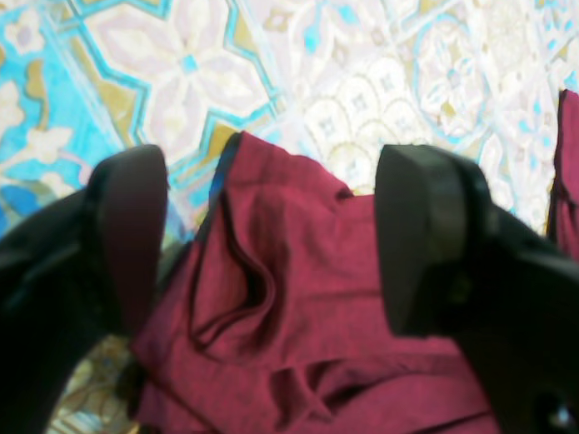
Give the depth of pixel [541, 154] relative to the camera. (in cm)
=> Roughly 38.7 cm
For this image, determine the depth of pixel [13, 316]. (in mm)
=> Roughly 68 mm
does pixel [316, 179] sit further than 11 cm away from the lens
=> Yep
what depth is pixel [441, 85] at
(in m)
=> Roughly 0.300 m
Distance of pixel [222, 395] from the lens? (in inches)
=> Roughly 7.3 in
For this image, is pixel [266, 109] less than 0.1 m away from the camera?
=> Nope
